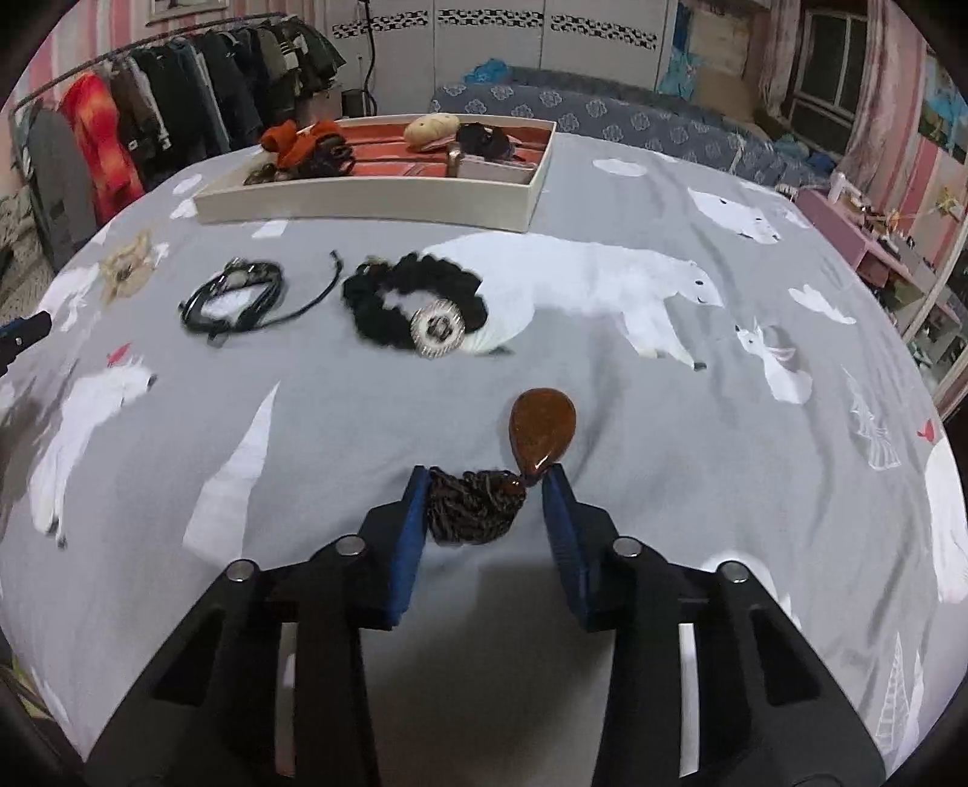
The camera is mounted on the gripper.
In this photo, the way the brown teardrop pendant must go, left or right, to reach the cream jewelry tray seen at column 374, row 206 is left.
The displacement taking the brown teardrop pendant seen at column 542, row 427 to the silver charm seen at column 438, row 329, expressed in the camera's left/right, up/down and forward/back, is 40 millimetres to the left, 39 millimetres up and 28 millimetres forward.
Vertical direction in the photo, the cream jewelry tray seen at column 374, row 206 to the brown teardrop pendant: down.
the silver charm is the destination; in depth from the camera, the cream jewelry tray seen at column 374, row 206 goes closer
